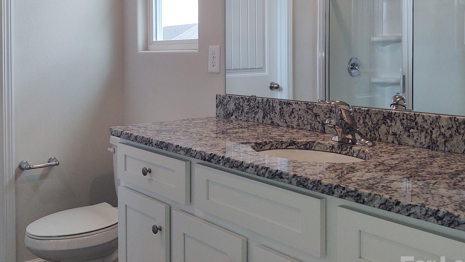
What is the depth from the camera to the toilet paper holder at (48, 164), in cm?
277.6
